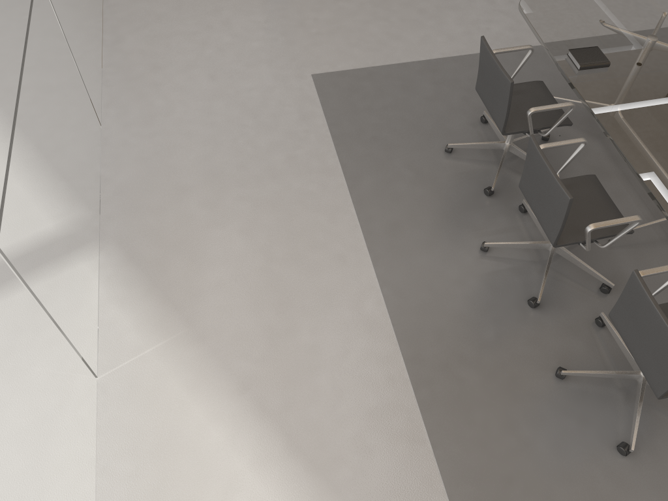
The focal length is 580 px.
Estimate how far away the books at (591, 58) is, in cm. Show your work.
Opposite edges: (570, 60), (605, 56)
Physical size ≈ 20.1 cm
Apparent size = √((605 - 570)² + (60 - 56)²) = 35 px
Depth = focal length × physical size / apparent size = 580 × 20.1 / 35 = 333.1 cm
